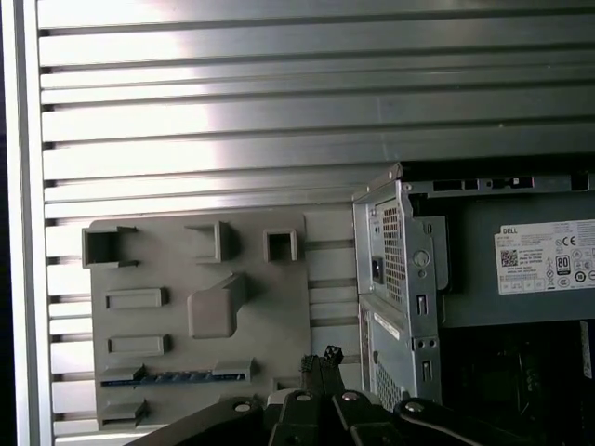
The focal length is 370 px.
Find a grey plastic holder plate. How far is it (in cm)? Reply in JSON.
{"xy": [271, 334], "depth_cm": 37.2}
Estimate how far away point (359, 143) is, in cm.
38.5
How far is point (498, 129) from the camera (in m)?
0.387
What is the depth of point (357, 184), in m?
0.384
